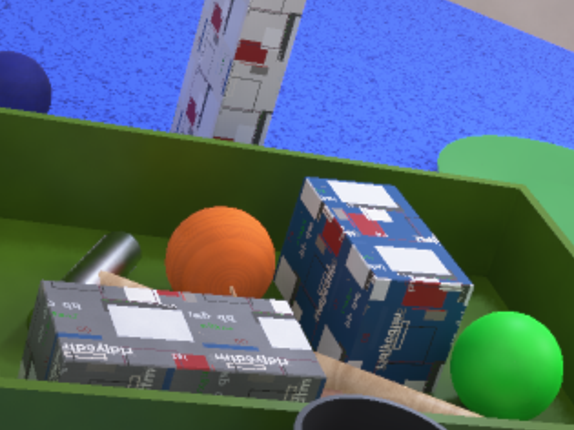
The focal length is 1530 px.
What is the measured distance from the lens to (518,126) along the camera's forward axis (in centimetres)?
139.5

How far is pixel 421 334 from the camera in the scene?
893 millimetres

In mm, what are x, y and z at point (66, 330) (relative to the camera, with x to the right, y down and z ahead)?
(-105, 55, 733)

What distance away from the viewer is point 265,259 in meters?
0.906

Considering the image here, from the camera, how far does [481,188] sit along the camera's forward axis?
1047 millimetres

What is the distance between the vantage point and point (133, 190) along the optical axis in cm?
98.1

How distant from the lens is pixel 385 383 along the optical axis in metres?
0.864

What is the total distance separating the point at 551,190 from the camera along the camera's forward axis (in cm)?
126.5

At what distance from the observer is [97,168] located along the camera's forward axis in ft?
3.173

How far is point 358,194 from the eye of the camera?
958 millimetres
